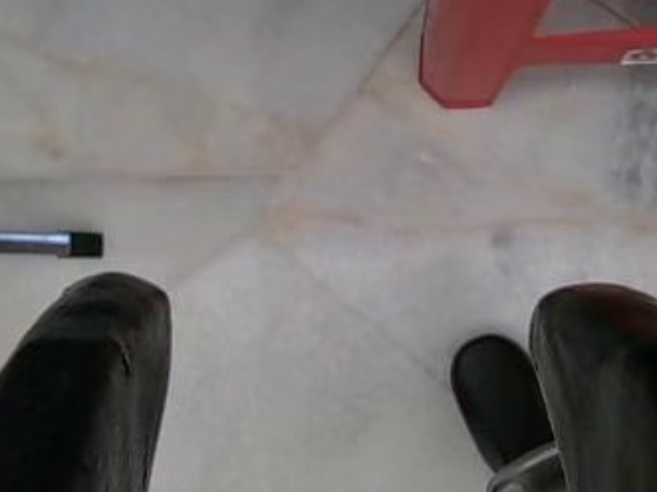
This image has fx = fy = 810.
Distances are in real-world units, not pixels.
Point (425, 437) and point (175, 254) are 261 millimetres apart.
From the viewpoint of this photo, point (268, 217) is 687 millimetres away.
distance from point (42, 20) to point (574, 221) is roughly 495 millimetres
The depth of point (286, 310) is 683 millimetres.
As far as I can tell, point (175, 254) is 698 millimetres from the camera.
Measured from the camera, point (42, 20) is 726 millimetres away.
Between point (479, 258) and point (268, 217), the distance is 178 millimetres.
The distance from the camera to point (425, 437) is 662 millimetres.
